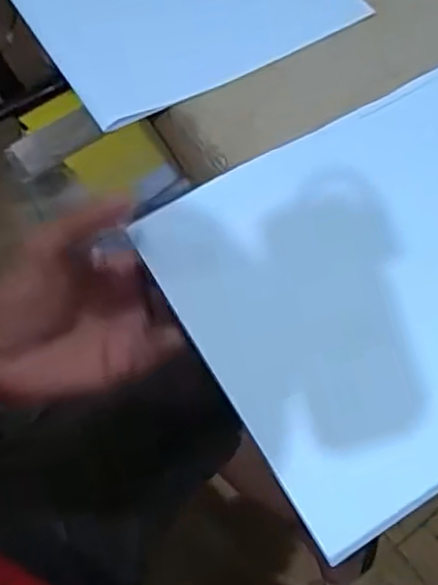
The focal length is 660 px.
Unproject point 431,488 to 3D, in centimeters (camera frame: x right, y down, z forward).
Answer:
(10.0, 9.2, 29.3)

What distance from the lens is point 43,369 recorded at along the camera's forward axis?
0.399m

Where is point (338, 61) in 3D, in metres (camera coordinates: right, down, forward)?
(0.085, -0.162, 0.460)

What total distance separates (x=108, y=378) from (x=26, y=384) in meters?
0.046

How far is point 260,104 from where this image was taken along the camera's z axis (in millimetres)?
458

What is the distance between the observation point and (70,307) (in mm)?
401

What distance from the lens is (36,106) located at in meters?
0.885

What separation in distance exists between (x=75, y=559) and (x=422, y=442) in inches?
13.57

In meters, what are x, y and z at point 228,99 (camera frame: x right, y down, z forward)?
(0.009, -0.130, 0.456)

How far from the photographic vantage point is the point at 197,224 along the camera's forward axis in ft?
1.252

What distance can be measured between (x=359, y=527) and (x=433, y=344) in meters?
0.101

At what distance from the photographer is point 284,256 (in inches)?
14.31

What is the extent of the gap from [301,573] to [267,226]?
71.9cm

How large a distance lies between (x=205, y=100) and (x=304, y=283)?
167 mm

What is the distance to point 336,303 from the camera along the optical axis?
0.348m

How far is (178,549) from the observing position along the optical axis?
3.162 feet

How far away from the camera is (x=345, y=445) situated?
0.310 metres
